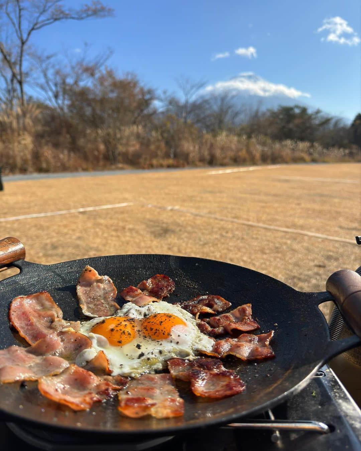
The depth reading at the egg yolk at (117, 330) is 39.5 cm.
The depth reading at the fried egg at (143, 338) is 39.6 cm.
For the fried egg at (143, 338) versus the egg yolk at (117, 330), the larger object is the fried egg.
